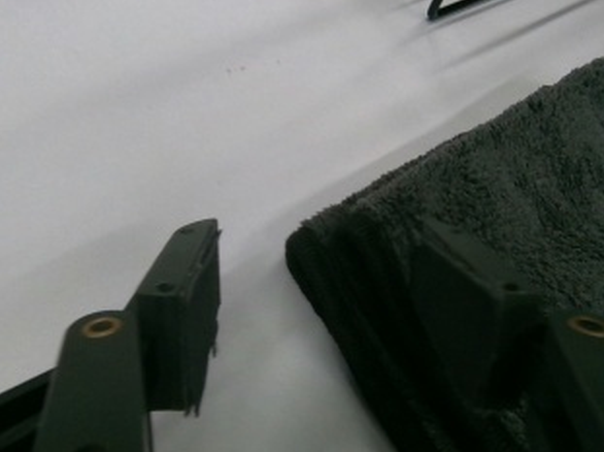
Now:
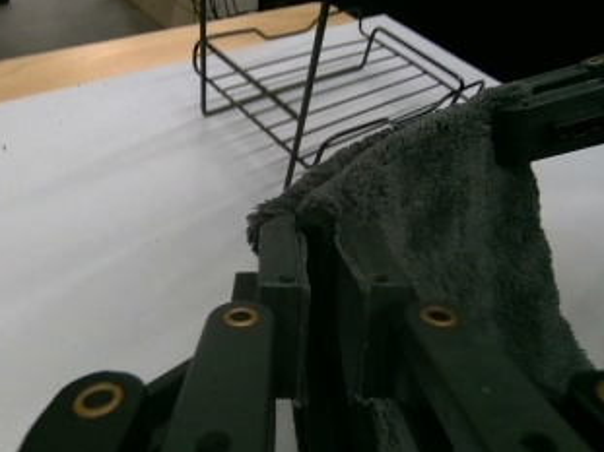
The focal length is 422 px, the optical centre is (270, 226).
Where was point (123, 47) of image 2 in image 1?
out of view
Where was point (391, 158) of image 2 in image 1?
moved
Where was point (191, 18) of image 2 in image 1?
out of view
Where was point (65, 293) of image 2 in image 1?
[113, 136]
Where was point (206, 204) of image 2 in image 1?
[315, 24]
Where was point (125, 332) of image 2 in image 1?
[204, 200]
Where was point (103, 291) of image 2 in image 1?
[170, 138]
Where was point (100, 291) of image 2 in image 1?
[164, 137]
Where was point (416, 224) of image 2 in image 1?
moved
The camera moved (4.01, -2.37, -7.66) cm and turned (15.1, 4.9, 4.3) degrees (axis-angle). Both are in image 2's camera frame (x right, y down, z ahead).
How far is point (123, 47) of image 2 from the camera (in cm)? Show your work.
Match in image 1: out of view, so can't triangulate
Depth by eye ≈ 42.1 cm
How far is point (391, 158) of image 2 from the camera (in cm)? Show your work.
Match in image 1: it moved, so can't triangulate
Depth by eye ≈ 12.5 cm
